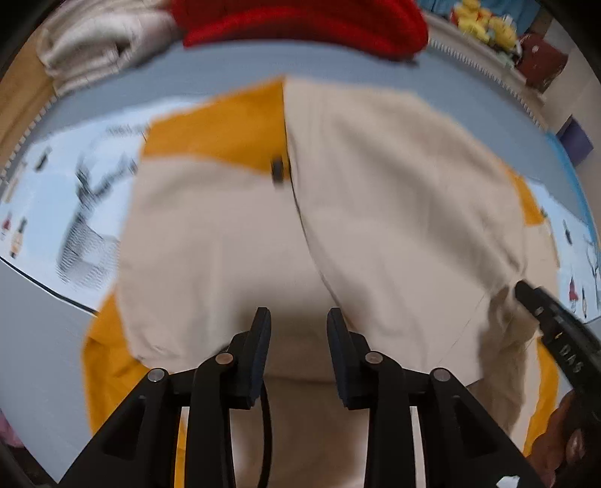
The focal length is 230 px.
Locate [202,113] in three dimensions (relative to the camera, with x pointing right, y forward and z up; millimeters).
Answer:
(-110, 211, 160)

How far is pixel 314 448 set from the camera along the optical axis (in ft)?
0.421

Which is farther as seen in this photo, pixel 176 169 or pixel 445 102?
pixel 445 102

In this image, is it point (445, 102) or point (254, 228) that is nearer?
point (254, 228)

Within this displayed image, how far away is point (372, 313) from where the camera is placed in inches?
6.42

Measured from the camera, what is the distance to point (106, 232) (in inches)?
7.34

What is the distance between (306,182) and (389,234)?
8.2 centimetres

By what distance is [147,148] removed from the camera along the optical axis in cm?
19.6

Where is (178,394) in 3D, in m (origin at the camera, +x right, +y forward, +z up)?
(-0.042, 0.062, -0.048)

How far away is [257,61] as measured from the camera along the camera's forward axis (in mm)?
311

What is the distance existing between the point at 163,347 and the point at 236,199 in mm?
129

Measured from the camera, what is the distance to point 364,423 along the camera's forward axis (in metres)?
0.137

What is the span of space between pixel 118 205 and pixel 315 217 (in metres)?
0.218

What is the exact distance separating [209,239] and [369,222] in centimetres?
12.9

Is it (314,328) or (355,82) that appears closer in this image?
(314,328)

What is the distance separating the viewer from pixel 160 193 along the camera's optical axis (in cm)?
17.2

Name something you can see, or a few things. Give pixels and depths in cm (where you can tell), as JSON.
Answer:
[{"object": "pale blue printed sheet", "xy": [63, 195]}, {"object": "folded red knit", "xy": [300, 18]}, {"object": "grey bed", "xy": [431, 75], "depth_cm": 36.7}]

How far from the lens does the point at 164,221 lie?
161 mm
